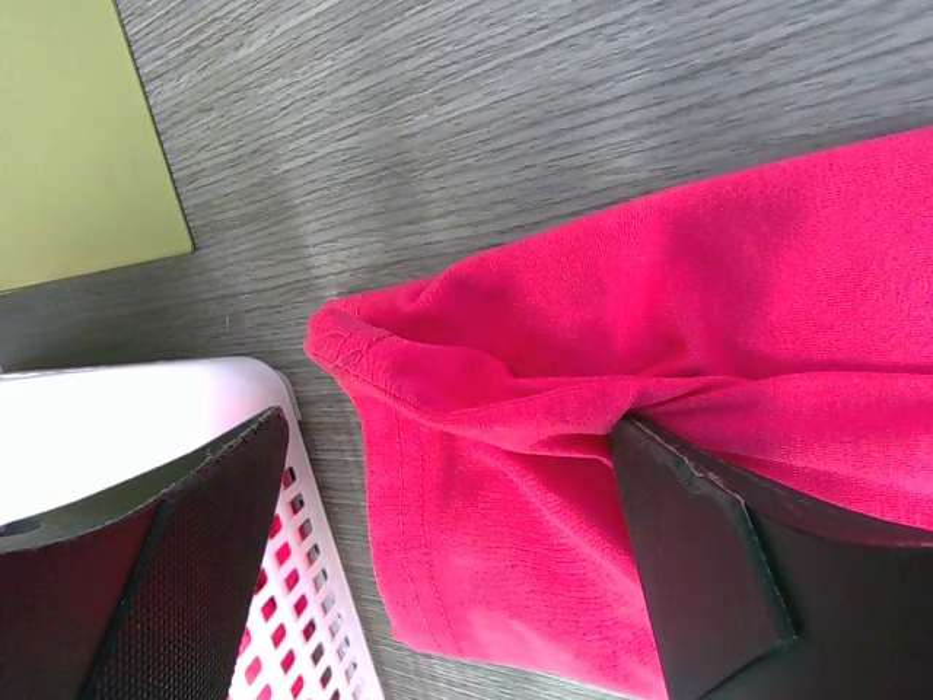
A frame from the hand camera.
the white basket near 302,648 left or right of hand = left
